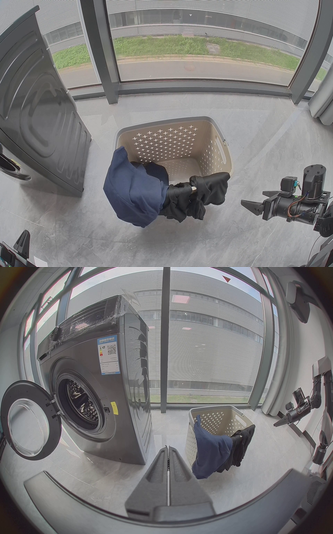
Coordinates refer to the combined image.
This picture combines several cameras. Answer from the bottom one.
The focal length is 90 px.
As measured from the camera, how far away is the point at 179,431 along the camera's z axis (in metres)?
0.829

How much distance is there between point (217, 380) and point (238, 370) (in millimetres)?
351

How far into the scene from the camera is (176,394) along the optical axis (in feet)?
3.799

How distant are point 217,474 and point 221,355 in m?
1.188

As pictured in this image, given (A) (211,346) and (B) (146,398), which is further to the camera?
(A) (211,346)

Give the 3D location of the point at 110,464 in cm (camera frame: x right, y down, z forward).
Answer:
(-40.2, 46.2, 49.5)

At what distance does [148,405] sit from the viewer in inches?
25.82

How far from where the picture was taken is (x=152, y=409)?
3.784ft

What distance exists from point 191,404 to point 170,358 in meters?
0.633

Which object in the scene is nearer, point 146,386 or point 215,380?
point 146,386

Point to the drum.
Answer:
(81, 400)

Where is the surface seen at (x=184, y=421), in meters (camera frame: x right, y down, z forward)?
(0.198, 0.227, 0.965)

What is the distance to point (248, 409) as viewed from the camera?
3.821 feet

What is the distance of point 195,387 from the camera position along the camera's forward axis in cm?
112.0

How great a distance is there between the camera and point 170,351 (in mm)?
913

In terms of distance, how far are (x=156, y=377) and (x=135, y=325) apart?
74.8 centimetres

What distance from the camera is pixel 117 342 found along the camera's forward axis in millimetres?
199

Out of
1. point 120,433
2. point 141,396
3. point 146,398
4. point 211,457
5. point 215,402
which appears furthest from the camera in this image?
point 215,402
